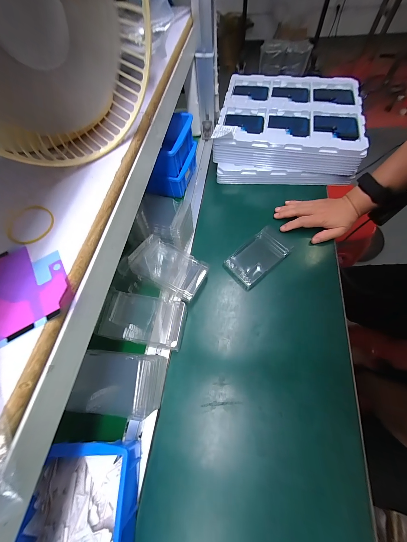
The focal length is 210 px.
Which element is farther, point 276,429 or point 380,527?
point 380,527

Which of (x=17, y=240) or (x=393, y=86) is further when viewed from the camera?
(x=393, y=86)

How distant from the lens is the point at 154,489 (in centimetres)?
27.6

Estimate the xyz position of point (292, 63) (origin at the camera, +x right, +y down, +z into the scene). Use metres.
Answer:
(0.770, -1.785, 1.772)

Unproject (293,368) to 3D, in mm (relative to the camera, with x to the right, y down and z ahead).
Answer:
(145, 157, 331)

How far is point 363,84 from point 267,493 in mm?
2612

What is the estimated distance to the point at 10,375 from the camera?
5.43 inches

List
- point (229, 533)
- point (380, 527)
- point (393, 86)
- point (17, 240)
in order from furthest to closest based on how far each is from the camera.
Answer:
1. point (393, 86)
2. point (380, 527)
3. point (229, 533)
4. point (17, 240)

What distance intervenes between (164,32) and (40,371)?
1.403 ft

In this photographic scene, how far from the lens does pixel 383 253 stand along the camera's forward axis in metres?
1.09

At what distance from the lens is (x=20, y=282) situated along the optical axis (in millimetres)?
170

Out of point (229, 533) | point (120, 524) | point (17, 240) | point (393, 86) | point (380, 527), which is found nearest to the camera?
point (17, 240)

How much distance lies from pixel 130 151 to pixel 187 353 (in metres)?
0.30

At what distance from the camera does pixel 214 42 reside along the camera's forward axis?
45.4 centimetres

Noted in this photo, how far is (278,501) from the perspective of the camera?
271 millimetres

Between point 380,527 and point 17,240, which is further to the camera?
point 380,527

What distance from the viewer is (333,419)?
0.952 ft

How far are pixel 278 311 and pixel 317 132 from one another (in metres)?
0.41

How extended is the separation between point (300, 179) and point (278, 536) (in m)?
0.62

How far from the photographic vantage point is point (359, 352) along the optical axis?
1.775 ft

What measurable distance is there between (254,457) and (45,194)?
420 millimetres

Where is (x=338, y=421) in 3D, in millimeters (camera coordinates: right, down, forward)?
(190, 211, 288)

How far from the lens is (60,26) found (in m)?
0.16
